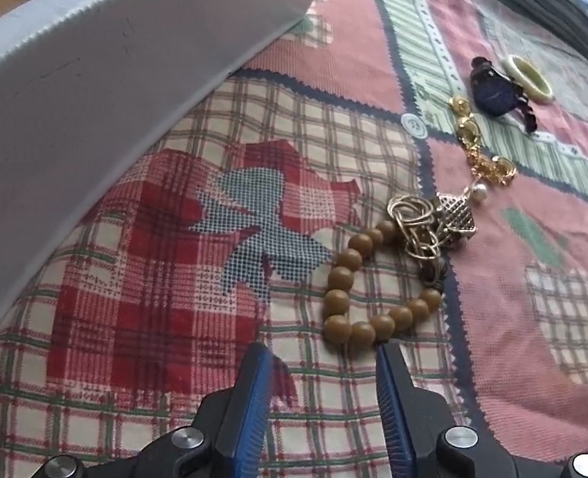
Prompt: Tell me the distance from the viewpoint to the spot at pixel 509,352. Measure in millimeters.
Response: approx. 214 millimetres

Prompt: The spot at pixel 497,309: how much farther than the spot at pixel 119,12 (millimeters)?
Response: approx. 129 millimetres

Prompt: Figure out whether the spot at pixel 420,340 or the spot at pixel 3,39 is nearer the camera.
Response: the spot at pixel 3,39

Prompt: Out of the spot at pixel 305,378 and the spot at pixel 413,195, which is closer in?
Response: the spot at pixel 305,378

